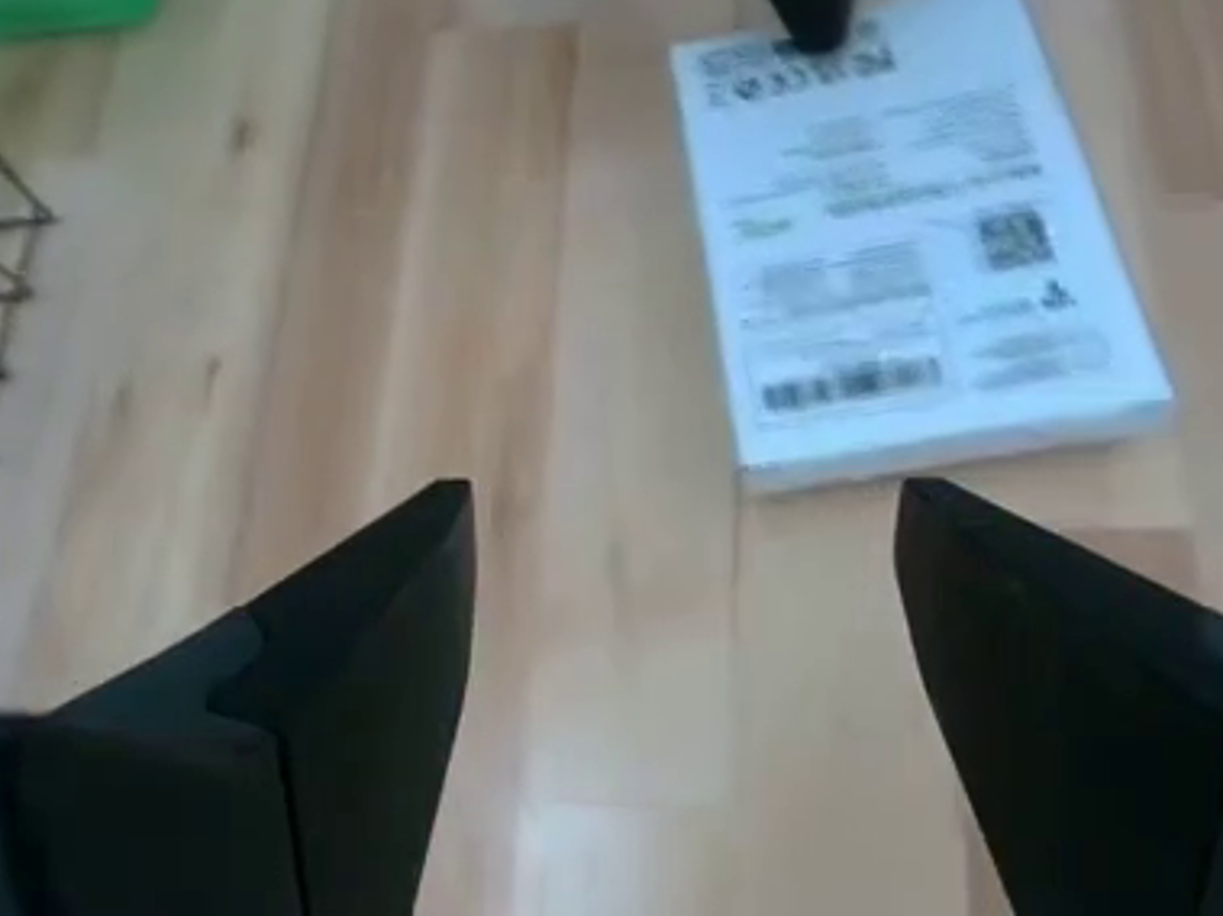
[request] Planning a pinch grasp on the packet: how wide is it? Answer in cm. Leave out the unit.
[reply] 9.0
